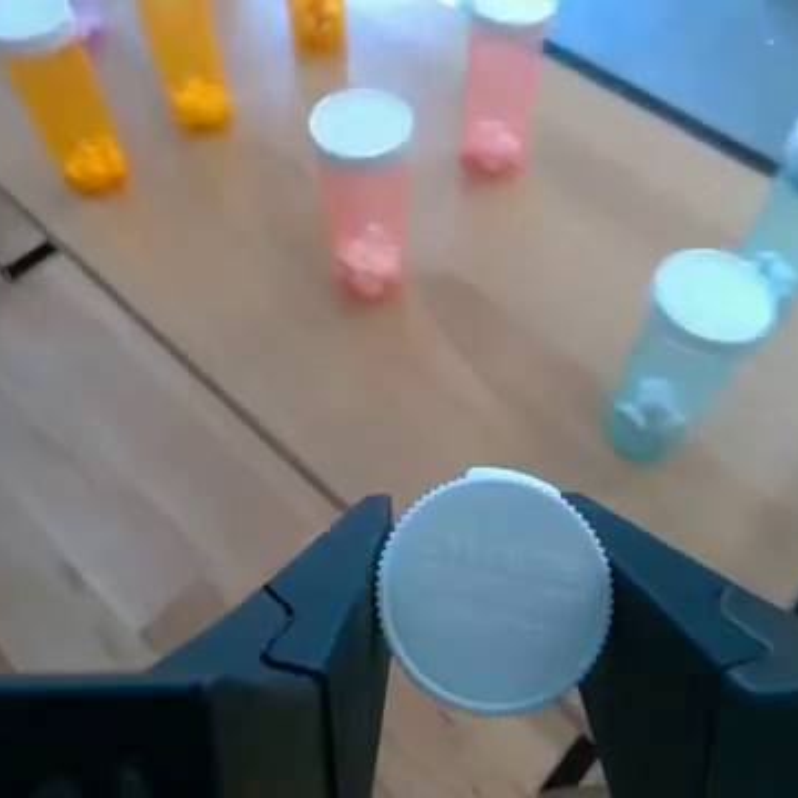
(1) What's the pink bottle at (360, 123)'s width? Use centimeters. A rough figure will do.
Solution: roughly 2 cm
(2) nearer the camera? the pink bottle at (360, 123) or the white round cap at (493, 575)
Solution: the white round cap
